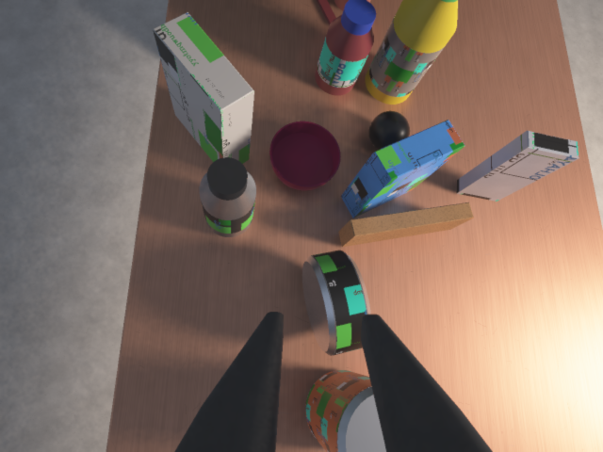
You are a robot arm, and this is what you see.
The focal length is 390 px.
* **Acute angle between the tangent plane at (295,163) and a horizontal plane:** 0°
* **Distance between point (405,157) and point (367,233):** 3.1 inches
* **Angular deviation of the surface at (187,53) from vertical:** 90°
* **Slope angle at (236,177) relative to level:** 0°
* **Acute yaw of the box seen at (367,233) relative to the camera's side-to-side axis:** 11°
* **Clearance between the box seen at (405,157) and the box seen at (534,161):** 2.0 inches
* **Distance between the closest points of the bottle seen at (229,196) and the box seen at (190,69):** 0.7 inches
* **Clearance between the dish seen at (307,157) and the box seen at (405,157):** 0.7 inches
